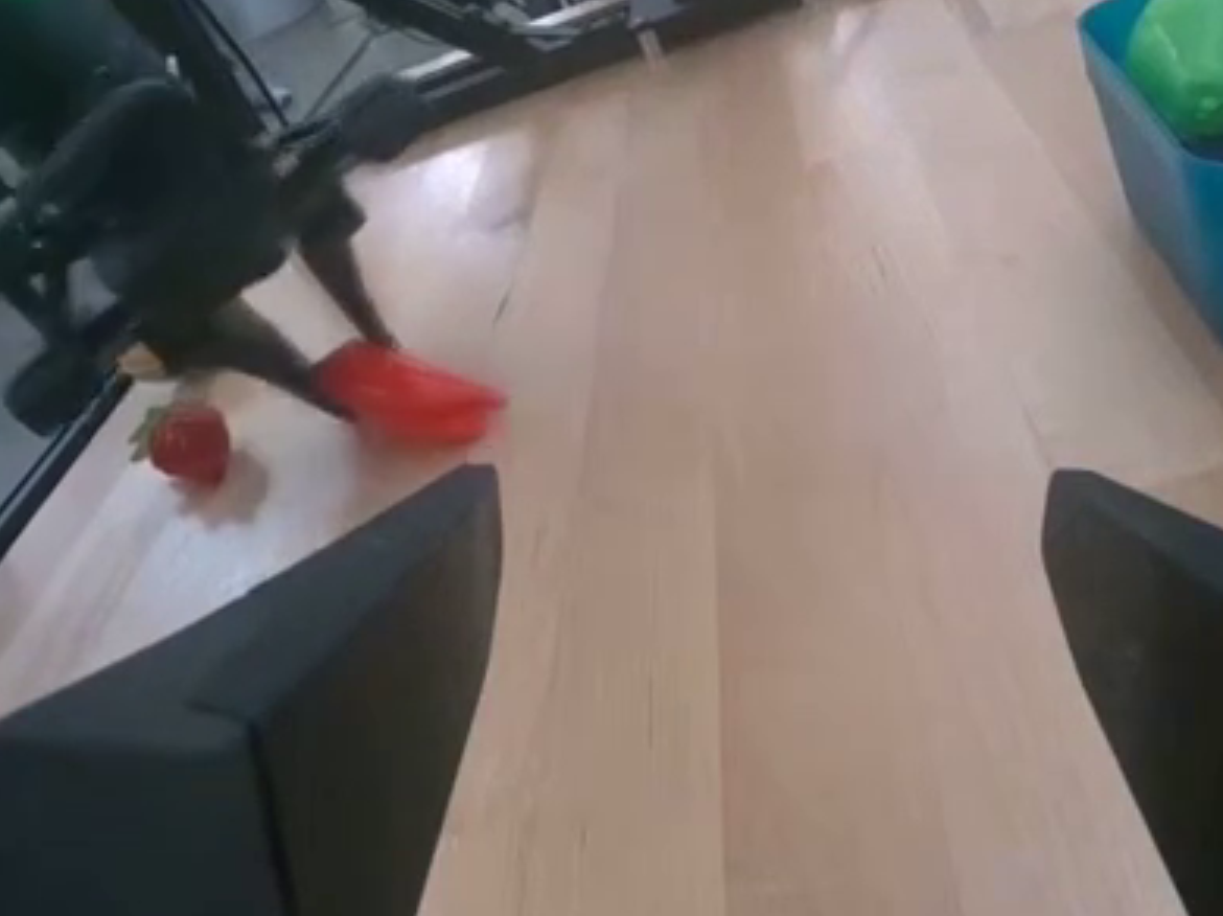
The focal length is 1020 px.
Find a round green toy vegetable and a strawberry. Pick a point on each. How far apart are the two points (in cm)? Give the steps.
Round green toy vegetable: pixel (1218, 32), depth ≈ 29.0 cm
Strawberry: pixel (180, 437), depth ≈ 42.1 cm
Gap across the image ≈ 38.5 cm
Depth gap = 42.1 - 29.0 = 13.1 cm
Total distance = √(gap across the image² + depth gap²) = √(38.5² + 13.1²) = 40.7 cm
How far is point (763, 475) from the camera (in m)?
0.32
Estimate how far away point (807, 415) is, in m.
0.33
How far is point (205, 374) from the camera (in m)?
0.51
